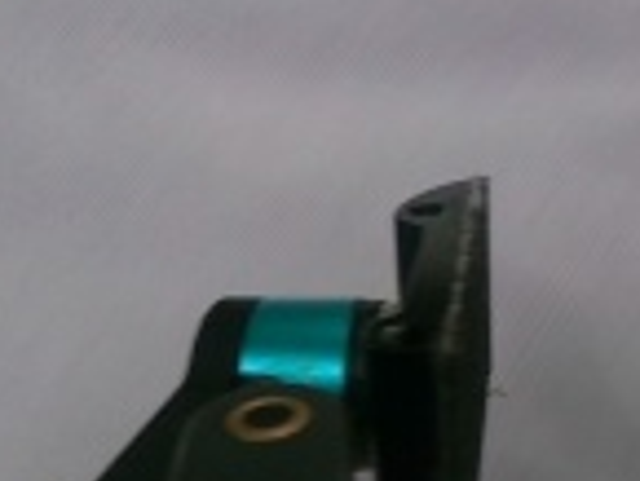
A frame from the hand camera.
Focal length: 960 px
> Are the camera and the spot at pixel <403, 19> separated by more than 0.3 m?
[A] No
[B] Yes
A
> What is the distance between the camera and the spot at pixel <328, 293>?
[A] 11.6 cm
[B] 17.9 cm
B
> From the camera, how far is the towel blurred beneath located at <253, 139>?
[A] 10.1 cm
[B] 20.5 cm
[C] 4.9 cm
B
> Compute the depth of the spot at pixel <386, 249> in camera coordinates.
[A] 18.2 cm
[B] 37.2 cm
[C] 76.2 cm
A
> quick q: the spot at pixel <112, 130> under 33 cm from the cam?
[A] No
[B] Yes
B
